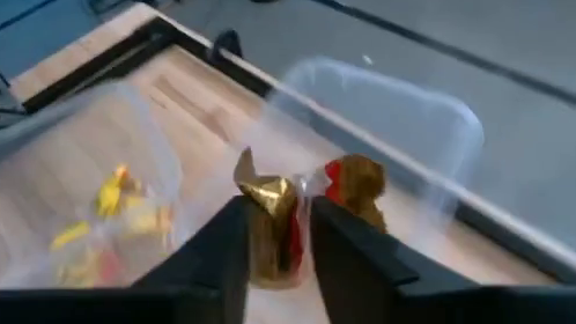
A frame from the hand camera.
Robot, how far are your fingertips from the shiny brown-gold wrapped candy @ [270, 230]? 0.011 m
